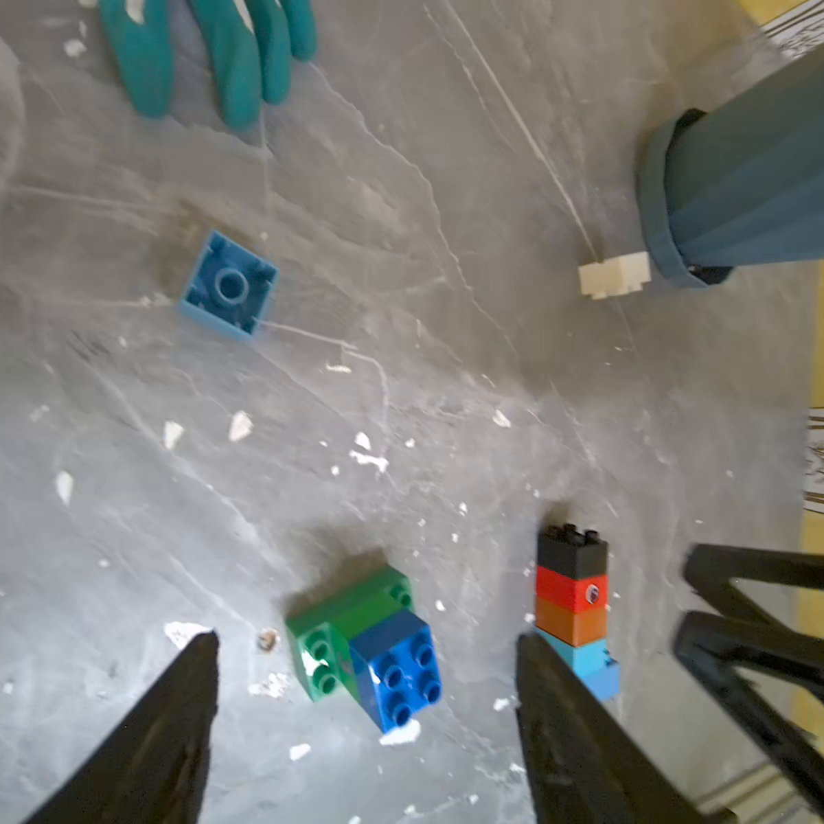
Tell me how far the end effector's fingertips are from the light blue square lego brick located at column 226, row 296. [mm] No need to be exact. Tell me briefly.
Answer:
147 mm.
fingertips—the green brick located at column 323, row 630 distance (mm)? No need to be exact. Tell me briefly.
Answer:
My estimate: 132 mm.
